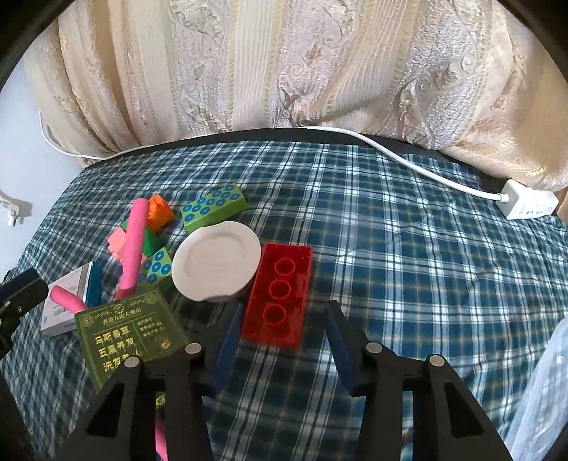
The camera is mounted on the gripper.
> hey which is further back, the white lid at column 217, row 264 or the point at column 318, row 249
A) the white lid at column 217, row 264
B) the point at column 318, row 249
B
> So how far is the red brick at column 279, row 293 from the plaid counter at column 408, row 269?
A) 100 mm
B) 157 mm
A
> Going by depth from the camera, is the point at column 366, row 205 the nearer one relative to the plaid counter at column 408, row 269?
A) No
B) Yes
A
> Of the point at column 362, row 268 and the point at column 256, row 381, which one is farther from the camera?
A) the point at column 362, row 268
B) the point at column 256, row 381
A
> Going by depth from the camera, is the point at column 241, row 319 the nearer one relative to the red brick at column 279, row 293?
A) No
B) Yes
B
